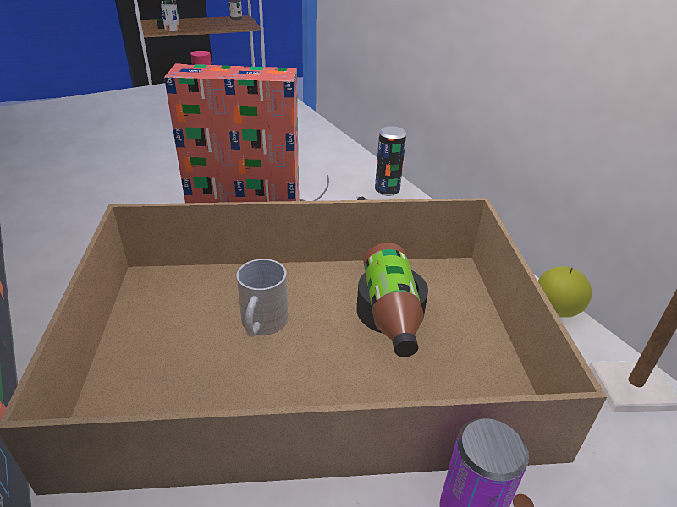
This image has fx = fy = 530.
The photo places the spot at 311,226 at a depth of 33.8 inches.
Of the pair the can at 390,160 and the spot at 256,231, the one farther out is the can at 390,160.
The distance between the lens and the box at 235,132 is 32.3 inches.
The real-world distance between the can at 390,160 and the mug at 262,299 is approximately 17.9 inches.
